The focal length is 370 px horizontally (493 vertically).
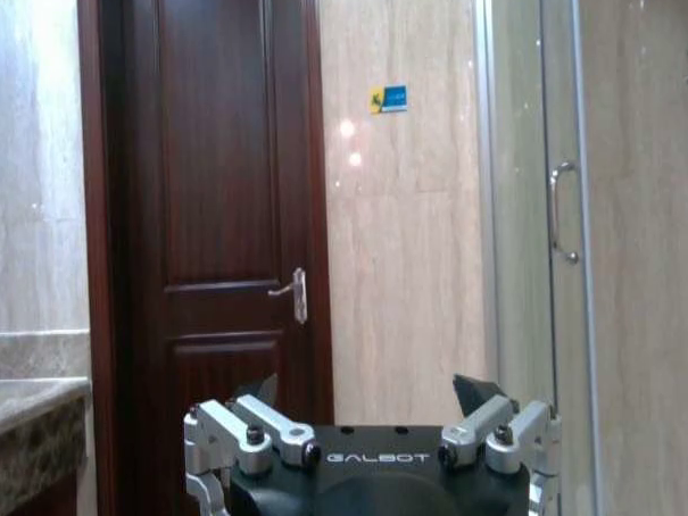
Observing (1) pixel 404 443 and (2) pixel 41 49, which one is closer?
(1) pixel 404 443

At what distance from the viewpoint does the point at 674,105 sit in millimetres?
1165

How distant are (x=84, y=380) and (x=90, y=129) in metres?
0.632

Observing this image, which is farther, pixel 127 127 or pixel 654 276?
pixel 127 127

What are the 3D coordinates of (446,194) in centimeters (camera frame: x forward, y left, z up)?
(120.3, -33.9, 15.5)

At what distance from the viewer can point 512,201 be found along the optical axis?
3.871 ft

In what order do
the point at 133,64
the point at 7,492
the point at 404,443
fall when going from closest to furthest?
the point at 404,443, the point at 7,492, the point at 133,64

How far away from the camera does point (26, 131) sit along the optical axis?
1282 mm

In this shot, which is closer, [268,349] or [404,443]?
[404,443]

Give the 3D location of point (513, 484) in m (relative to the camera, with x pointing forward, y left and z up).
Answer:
(0.122, -0.058, -0.058)

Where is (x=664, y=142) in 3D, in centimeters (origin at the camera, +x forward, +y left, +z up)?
(116.4, -103.3, 27.8)

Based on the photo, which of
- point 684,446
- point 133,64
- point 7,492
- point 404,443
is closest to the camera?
point 404,443

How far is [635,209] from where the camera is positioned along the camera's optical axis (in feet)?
3.819

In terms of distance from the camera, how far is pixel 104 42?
4.168 feet

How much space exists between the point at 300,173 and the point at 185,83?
0.495 m

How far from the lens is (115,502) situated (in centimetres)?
123.1

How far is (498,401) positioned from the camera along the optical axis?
0.154 m

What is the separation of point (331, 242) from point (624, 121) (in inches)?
39.17

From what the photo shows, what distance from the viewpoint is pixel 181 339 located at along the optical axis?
4.358ft

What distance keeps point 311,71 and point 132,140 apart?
697mm

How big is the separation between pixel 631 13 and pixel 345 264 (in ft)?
3.650

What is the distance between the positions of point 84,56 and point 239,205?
24.61 inches

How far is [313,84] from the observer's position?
1214mm
